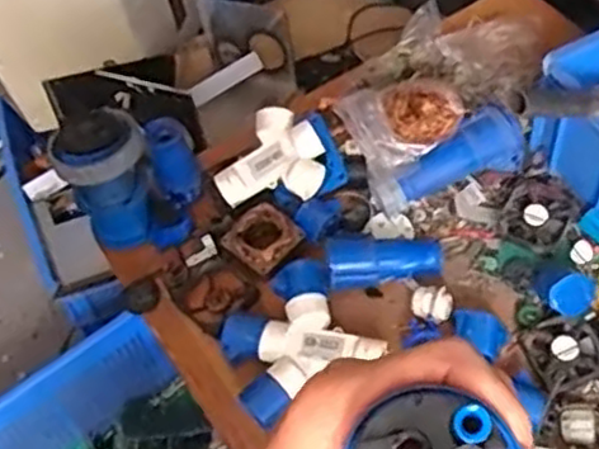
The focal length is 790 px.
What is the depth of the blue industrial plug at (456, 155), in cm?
102.9
